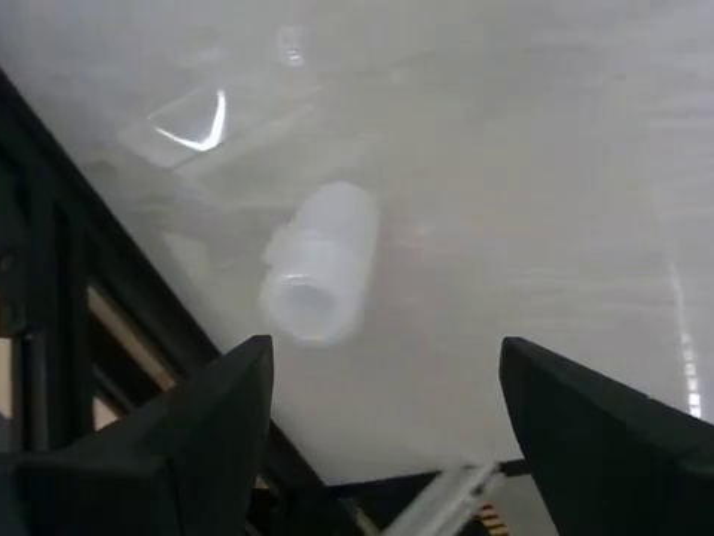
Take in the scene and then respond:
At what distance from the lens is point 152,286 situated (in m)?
0.246

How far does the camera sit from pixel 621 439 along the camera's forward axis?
0.221 feet

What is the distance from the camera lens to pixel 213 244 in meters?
0.235

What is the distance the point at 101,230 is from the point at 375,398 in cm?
17.5

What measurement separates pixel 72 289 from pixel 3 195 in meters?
0.046

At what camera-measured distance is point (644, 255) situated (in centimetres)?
21.1

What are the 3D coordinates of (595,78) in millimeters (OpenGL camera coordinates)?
(85, 67, -173)

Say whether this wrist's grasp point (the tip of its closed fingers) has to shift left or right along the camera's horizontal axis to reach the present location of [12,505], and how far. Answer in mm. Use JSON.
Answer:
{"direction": "left", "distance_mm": 33}

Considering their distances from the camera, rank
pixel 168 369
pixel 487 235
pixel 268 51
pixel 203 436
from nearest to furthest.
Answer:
pixel 203 436 → pixel 268 51 → pixel 487 235 → pixel 168 369

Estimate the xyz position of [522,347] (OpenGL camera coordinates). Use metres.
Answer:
(0.034, -0.016, -0.098)

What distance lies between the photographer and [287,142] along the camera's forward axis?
0.200 m

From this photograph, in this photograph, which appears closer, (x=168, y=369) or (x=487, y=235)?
(x=487, y=235)

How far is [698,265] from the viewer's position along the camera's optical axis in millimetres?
211

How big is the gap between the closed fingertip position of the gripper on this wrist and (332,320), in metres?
0.058

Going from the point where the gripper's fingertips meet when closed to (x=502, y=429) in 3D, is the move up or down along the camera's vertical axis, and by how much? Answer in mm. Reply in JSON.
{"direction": "down", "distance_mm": 77}

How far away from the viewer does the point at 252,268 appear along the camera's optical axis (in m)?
0.240

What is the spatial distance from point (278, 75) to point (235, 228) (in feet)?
0.248

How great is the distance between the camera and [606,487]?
71 mm

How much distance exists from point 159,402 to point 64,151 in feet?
0.624

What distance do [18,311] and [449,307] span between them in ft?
0.617

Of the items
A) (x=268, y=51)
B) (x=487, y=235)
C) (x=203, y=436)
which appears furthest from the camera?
(x=487, y=235)

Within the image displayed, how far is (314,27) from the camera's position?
17.3 cm

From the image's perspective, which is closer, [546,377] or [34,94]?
[546,377]

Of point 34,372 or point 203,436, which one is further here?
point 34,372

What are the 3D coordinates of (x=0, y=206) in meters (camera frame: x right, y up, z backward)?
(-0.145, 0.025, -0.191)

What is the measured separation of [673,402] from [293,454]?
225 millimetres

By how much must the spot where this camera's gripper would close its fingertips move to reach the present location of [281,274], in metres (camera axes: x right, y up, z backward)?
(-0.033, 0.018, -0.053)
